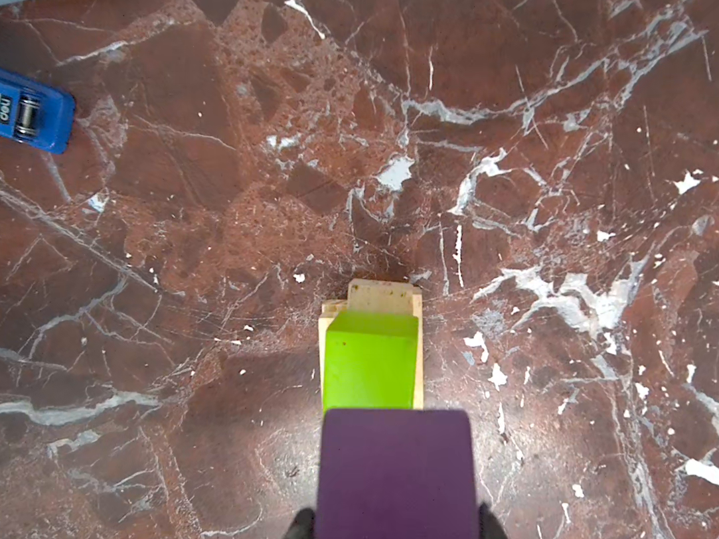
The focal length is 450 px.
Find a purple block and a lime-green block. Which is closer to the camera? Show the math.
Purple block: at (399, 524), depth ≈ 8.2 cm
Lime-green block: at (372, 344), depth ≈ 14.3 cm
Comparison: 8.2 < 14.3
Closer: purple block
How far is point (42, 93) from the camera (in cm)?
24.2
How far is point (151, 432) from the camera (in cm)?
27.9
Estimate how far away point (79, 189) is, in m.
0.260
